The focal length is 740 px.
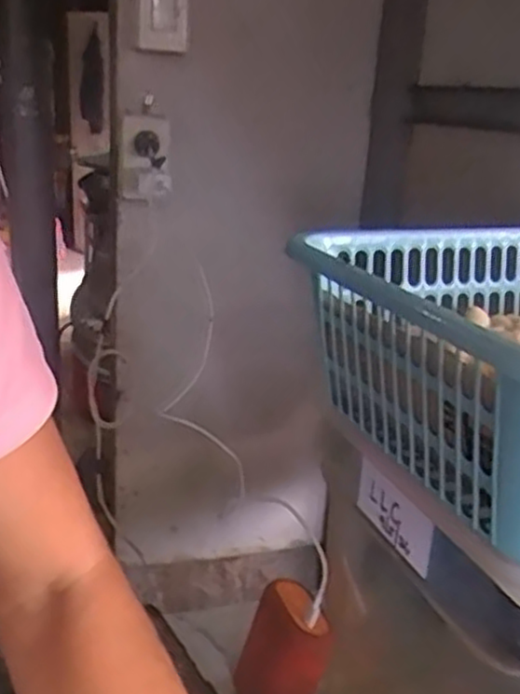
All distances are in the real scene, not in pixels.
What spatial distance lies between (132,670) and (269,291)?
3.767 ft

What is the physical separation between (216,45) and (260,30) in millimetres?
97

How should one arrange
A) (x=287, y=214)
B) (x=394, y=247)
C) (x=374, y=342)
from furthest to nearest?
(x=287, y=214) → (x=394, y=247) → (x=374, y=342)

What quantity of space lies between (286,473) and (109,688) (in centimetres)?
107.4

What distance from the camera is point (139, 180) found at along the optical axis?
109.9 centimetres

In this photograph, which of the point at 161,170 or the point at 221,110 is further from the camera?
the point at 221,110

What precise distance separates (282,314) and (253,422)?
211 millimetres

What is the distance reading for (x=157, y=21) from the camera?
1.11 meters

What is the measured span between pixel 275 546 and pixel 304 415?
31.1 centimetres

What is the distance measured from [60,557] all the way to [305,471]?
3.468 ft

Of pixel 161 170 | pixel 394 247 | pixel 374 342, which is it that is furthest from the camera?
pixel 161 170

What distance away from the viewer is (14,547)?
295 millimetres

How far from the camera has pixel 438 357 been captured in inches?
15.73

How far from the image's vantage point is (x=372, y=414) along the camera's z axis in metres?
0.50

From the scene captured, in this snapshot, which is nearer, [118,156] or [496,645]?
[496,645]

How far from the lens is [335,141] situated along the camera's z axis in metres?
1.37

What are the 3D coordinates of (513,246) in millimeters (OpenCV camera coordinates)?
(218, -86, 640)

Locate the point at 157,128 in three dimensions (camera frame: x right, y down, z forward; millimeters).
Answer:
(-155, -332, 1146)

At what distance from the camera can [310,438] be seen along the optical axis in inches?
52.52

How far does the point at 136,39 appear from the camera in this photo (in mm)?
1112

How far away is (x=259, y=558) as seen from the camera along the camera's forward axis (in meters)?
1.49

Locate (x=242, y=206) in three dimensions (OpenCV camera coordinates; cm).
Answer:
(-3.3, -27.2, 145.1)

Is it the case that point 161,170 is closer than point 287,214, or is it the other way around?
point 161,170
